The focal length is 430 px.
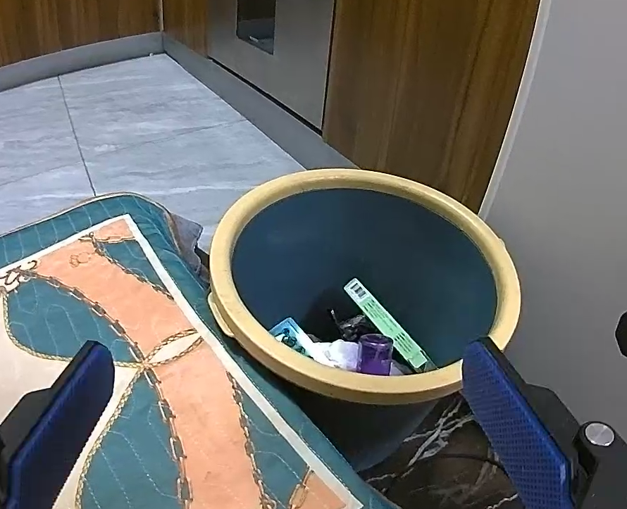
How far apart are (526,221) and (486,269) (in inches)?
2.88

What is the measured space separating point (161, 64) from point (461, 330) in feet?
4.810

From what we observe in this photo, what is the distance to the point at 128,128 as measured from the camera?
1025 mm

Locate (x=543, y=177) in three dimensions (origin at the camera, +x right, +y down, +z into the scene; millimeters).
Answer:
(216, -69, 359)

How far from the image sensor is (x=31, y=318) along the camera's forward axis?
0.294 meters

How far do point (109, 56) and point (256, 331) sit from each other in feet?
5.130

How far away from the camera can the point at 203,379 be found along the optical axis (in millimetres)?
277

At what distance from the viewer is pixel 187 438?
0.244 metres

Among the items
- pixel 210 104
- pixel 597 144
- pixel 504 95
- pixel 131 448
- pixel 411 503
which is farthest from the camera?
pixel 210 104

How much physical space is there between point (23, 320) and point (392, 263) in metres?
0.374

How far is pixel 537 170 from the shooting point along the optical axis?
14.31 inches

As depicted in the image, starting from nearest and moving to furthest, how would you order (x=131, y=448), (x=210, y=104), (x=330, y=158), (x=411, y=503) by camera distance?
1. (x=131, y=448)
2. (x=411, y=503)
3. (x=330, y=158)
4. (x=210, y=104)

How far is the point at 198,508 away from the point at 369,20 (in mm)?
668

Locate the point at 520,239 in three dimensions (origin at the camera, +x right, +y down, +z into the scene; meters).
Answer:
(0.211, -0.013, 0.405)

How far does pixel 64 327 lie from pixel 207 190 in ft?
1.918

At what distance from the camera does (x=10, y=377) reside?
252mm

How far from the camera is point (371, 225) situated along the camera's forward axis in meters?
0.458

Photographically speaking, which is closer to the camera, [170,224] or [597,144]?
[597,144]

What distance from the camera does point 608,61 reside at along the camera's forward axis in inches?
10.34

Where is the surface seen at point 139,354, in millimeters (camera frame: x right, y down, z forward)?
(-124, 73, 287)

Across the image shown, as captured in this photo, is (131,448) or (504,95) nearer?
(131,448)

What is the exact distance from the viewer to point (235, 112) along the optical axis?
1.134 m

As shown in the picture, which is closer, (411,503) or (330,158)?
(411,503)
